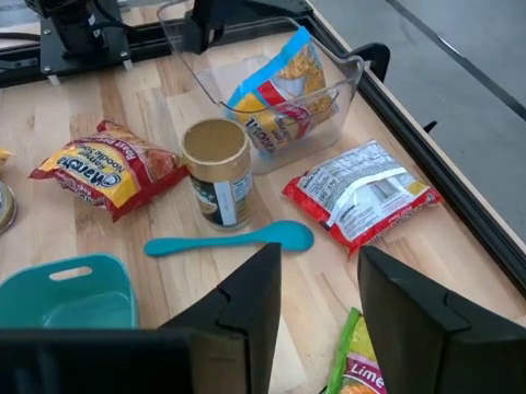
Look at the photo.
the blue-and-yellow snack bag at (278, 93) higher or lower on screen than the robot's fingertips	Higher.
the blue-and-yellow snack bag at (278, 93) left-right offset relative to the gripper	Left by 0.8 inches.
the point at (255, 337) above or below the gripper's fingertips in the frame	Below.
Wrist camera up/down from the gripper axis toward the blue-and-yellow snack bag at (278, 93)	Up.
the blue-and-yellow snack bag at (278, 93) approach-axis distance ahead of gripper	10.9 inches.
